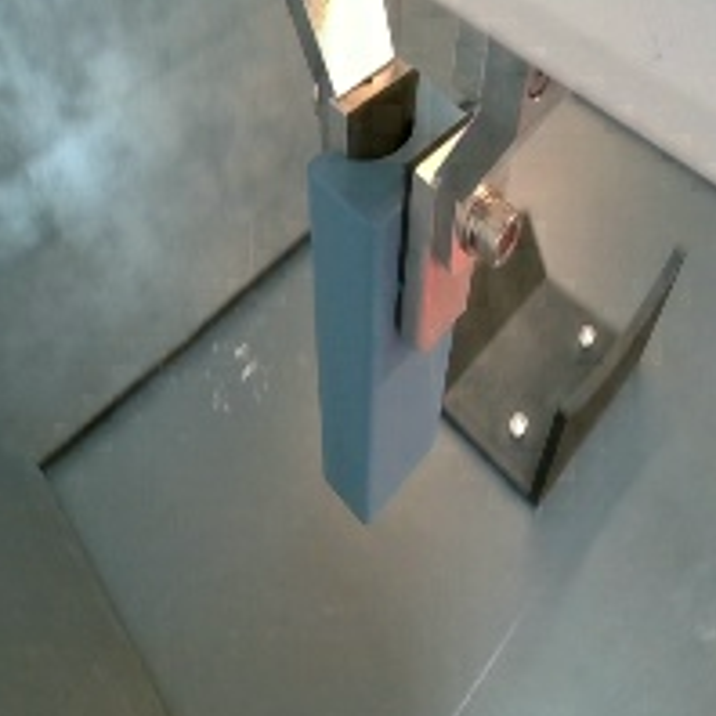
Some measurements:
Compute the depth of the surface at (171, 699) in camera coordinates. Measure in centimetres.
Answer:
around 28.7 centimetres
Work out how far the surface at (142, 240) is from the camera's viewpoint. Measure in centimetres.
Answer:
around 38.0 centimetres
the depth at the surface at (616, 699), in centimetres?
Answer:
around 28.0 centimetres
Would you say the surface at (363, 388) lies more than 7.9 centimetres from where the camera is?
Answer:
yes
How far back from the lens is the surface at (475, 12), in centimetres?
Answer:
around 7.8 centimetres
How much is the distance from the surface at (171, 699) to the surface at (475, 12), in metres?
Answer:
around 0.292 metres
